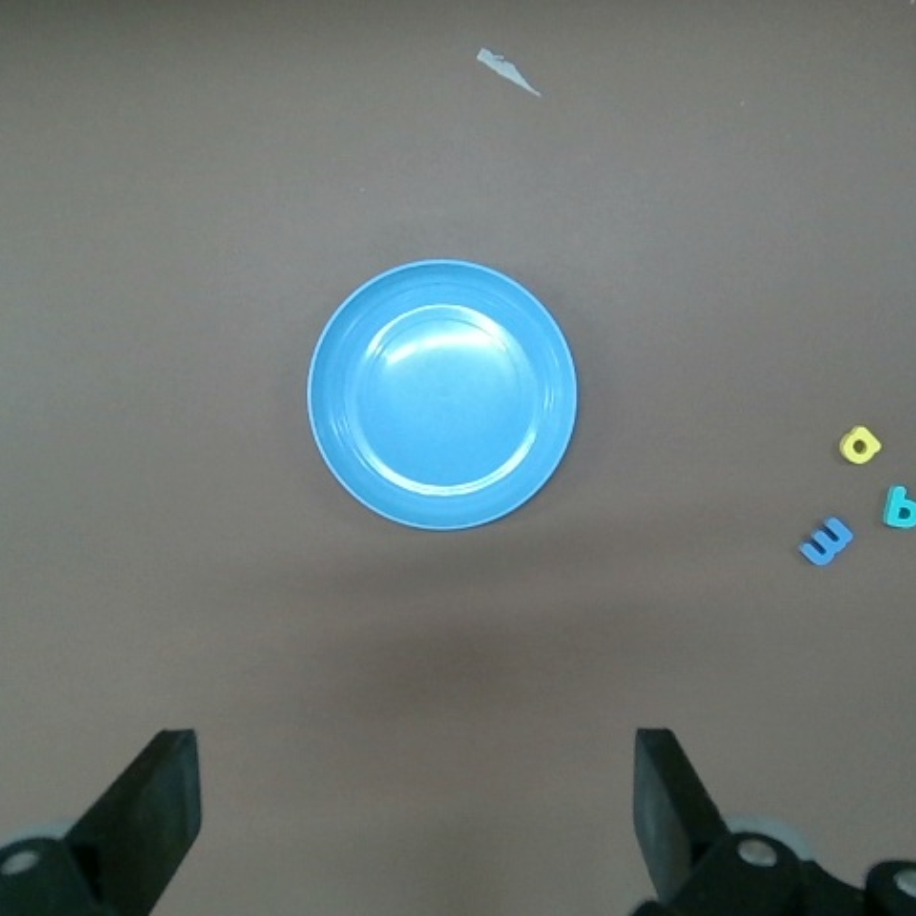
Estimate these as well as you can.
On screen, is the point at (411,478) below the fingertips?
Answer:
Nope.
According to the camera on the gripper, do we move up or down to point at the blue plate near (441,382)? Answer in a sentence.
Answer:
In the wrist camera frame, the gripper points at the blue plate near (441,382) by going up.
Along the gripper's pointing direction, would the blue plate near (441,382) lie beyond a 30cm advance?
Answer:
yep
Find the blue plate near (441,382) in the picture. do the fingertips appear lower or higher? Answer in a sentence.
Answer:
In the picture, the fingertips appear lower than the blue plate near (441,382).
